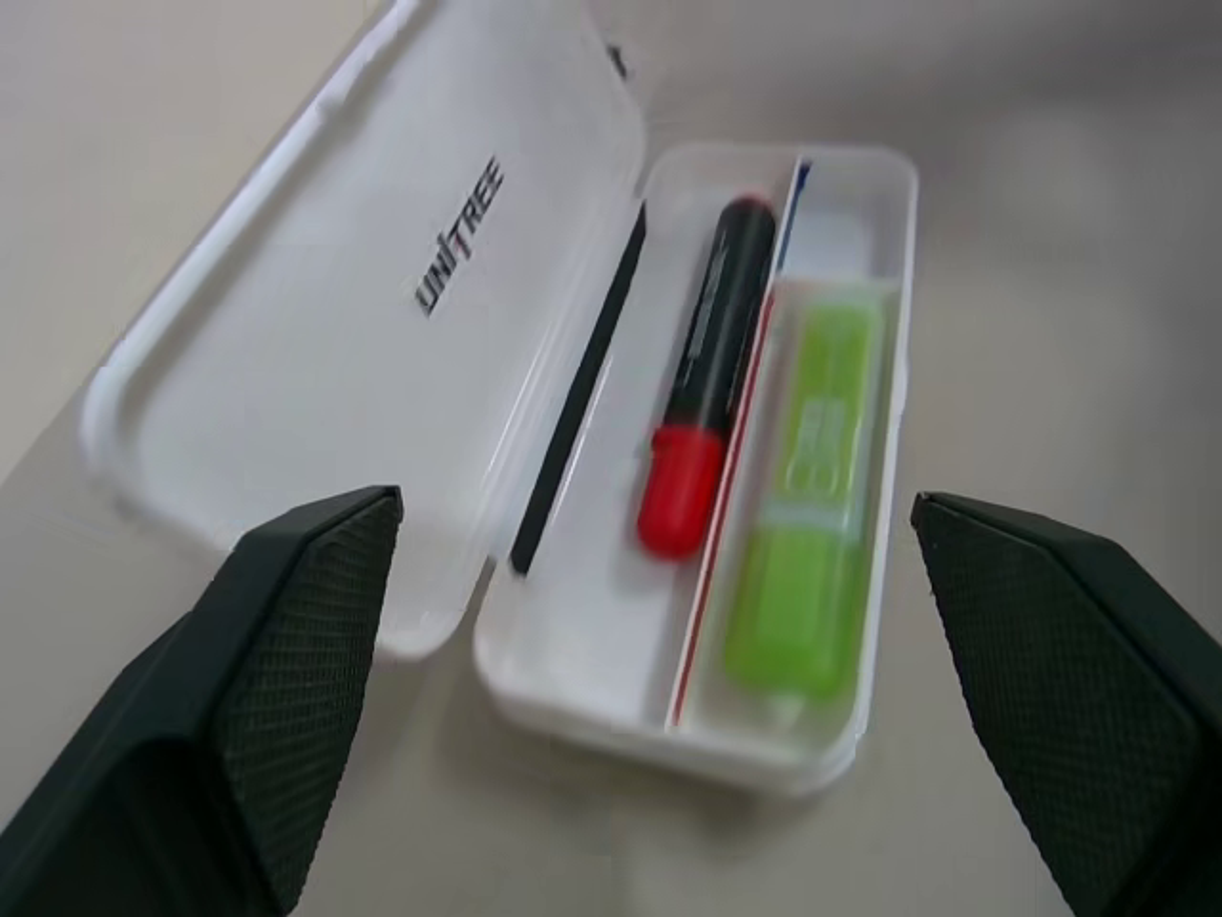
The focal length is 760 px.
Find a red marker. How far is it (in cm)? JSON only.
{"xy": [694, 434], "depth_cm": 20.0}
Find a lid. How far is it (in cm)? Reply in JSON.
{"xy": [379, 316], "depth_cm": 17.0}
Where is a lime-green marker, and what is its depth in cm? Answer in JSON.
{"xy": [804, 583], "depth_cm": 17.0}
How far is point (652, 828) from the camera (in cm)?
15.2
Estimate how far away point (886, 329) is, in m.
0.213
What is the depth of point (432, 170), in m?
0.188
